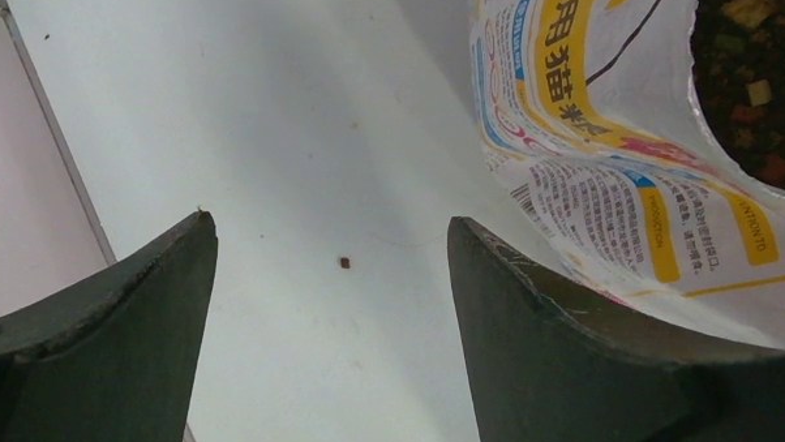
The gripper's remaining advance to be level with the bag at (747, 261) is 13 mm.
With the gripper as reference, the bag at (747, 261) sits to the right.
